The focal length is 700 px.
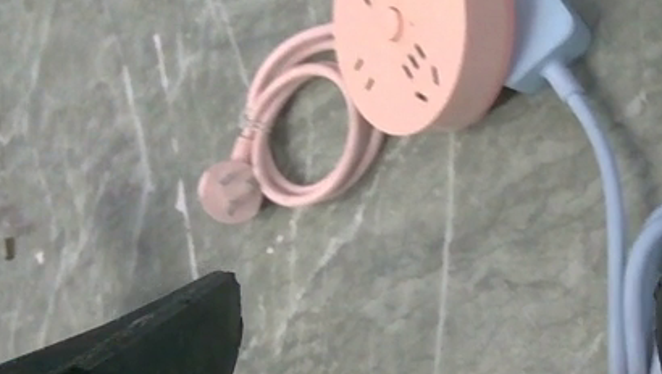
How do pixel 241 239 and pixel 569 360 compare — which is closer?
pixel 569 360

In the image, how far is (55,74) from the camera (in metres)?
0.61

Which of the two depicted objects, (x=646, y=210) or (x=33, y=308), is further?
(x=33, y=308)

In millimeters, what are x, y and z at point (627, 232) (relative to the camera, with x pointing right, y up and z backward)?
(126, -20, -282)

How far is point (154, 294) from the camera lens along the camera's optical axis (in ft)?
1.65

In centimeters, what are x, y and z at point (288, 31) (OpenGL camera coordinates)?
(-2.4, 9.4, -43.7)

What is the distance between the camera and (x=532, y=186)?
0.32 meters

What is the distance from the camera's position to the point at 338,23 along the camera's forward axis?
0.35 metres

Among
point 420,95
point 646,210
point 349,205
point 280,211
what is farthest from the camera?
point 280,211

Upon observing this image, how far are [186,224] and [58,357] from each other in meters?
0.38

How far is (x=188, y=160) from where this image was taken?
0.49m

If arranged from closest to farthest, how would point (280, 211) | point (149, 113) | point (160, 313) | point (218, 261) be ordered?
point (160, 313) < point (280, 211) < point (218, 261) < point (149, 113)

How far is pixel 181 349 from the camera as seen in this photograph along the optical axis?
0.13 meters

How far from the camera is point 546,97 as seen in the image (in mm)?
315

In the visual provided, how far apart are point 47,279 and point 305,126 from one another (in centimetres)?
28.8

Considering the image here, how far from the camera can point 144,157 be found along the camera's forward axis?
0.52 meters

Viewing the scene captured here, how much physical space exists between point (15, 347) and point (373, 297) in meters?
0.37

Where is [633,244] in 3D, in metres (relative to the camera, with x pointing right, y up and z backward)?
(0.128, -0.024, -0.279)

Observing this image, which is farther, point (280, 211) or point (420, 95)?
point (280, 211)

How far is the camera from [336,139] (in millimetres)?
403

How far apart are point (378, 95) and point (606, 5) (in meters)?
0.11

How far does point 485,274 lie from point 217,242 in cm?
19.6

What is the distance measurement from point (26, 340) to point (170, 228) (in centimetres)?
19.7
